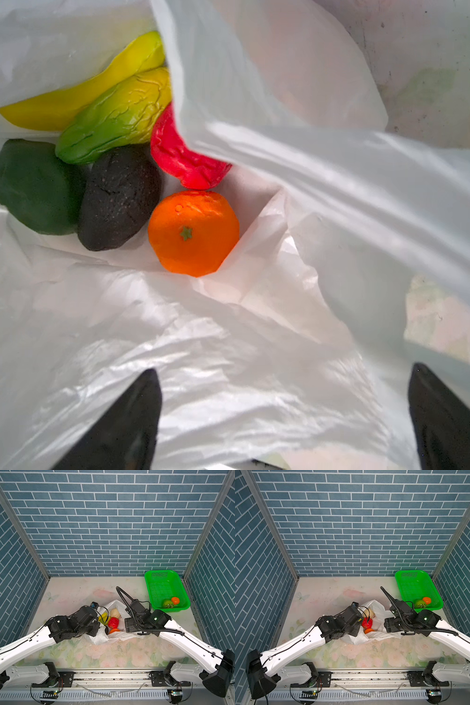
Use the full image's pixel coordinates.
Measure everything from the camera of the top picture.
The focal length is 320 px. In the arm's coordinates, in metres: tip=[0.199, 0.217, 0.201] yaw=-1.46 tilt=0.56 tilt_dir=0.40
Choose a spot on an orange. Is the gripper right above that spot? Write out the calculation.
Orange: pixel (193, 232)
Where the gripper would land: (313, 276)
Error right in the image ≈ -0.097 m
Error up in the image ≈ 0.036 m
Image right, in the arm's axes = (cos(yaw), sin(yaw)) = (cos(-1.46), sin(-1.46)) = (0.111, -0.994)
Image up, in the arm's axes = (-sin(yaw), cos(yaw)) = (0.994, 0.111)
Move = error right × image right + error up × image up = -0.097 × (0.111, -0.994) + 0.036 × (0.994, 0.111) = (0.025, 0.100) m
New position = tip + move = (0.199, 0.217) + (0.025, 0.100) = (0.224, 0.317) m
Distance to move = √(0.025² + 0.100²) = 0.103 m
Lined up (within 0.02 m)? 0.103 ≥ 0.02, so no
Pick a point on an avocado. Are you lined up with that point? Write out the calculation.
Avocado: pixel (119, 197)
Where the gripper would land: (313, 276)
Error right in the image ≈ -0.163 m
Error up in the image ≈ 0.063 m
Image right, in the arm's axes = (cos(yaw), sin(yaw)) = (cos(-1.46), sin(-1.46)) = (0.111, -0.994)
Image up, in the arm's axes = (-sin(yaw), cos(yaw)) = (0.994, 0.111)
Move = error right × image right + error up × image up = -0.163 × (0.111, -0.994) + 0.063 × (0.994, 0.111) = (0.045, 0.169) m
New position = tip + move = (0.199, 0.217) + (0.045, 0.169) = (0.244, 0.386) m
Distance to move = √(0.045² + 0.169²) = 0.175 m
Lined up (within 0.02 m)? 0.175 ≥ 0.02, so no
